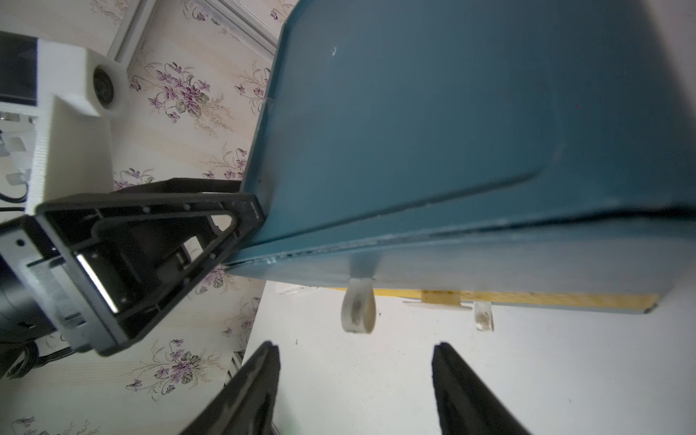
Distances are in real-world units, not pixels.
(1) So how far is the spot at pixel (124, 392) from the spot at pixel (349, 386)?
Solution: 0.503 m
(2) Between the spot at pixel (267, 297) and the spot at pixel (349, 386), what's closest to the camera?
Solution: the spot at pixel (349, 386)
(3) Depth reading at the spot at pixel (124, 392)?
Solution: 0.496 m
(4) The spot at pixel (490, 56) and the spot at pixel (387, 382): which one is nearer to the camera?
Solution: the spot at pixel (490, 56)
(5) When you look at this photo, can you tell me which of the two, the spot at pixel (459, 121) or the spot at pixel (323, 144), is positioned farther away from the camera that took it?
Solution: the spot at pixel (323, 144)
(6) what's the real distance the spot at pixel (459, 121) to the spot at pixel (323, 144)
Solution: 0.071 m
